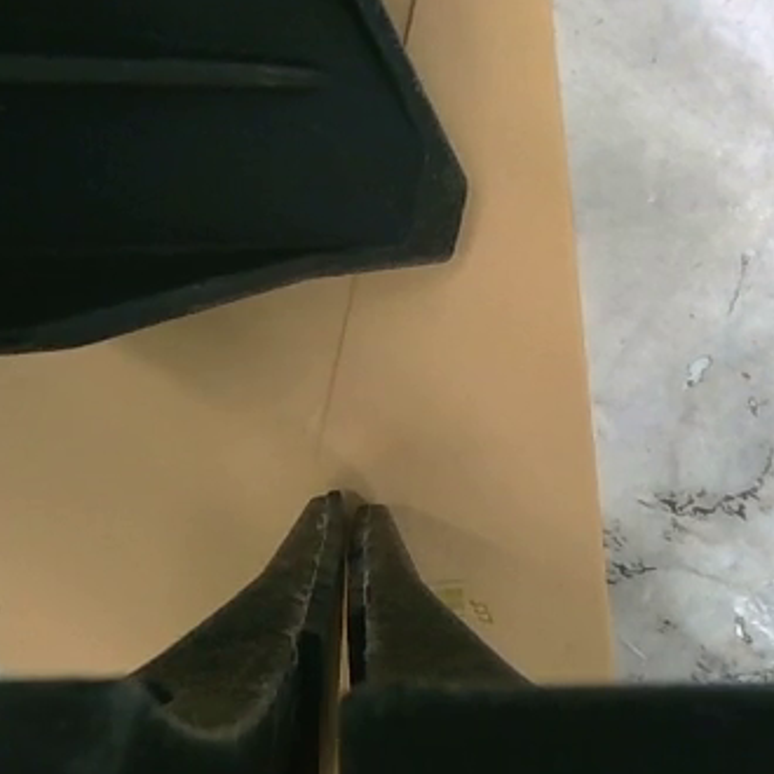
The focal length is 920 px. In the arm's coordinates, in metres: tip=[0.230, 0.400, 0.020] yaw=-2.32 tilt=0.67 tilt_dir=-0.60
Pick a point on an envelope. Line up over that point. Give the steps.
Envelope: at (132, 472)
Spot straight below the gripper: (360, 519)
Gap right in the picture ~ -0.039 m
Gap up in the picture ~ 0.008 m
Picture right, in the arm's axes = (cos(yaw), sin(yaw)) = (cos(-2.32), sin(-2.32)) = (-0.681, -0.732)
Picture up, in the arm's axes = (-sin(yaw), cos(yaw)) = (0.732, -0.681)
Move = gap right * picture right + gap up * picture up = -0.039 * (-0.681, -0.732) + 0.008 * (0.732, -0.681) = (0.032, 0.023) m
Goal = tip + move = (0.230, 0.400) + (0.032, 0.023) = (0.262, 0.423) m
Distance to move = sqrt(0.032**2 + 0.023**2) = 0.039 m
Lined up to begin with (within 0.02 m)? 0.039 >= 0.02, so no
